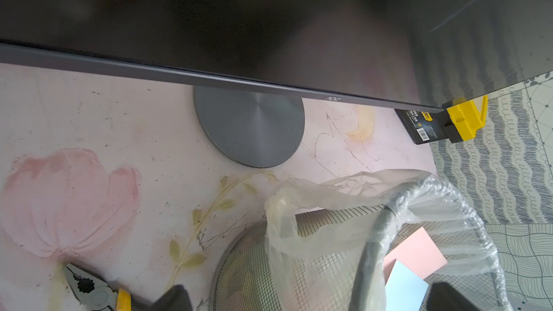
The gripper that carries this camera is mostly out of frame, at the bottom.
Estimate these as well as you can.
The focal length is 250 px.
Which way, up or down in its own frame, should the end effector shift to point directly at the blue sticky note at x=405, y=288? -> Down.
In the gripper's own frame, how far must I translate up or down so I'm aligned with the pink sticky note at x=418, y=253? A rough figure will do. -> Down by 12cm.
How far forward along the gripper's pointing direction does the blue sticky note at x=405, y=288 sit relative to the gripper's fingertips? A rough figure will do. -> 11cm.
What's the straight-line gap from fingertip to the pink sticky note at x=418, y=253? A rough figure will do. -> 21cm.
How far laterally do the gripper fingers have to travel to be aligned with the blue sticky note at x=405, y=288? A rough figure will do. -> Right by 10cm.
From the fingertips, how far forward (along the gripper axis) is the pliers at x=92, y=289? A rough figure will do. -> 10cm.
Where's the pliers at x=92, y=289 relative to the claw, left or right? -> Left.
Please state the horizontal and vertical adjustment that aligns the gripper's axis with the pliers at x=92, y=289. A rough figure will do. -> Left by 22cm, down by 13cm.
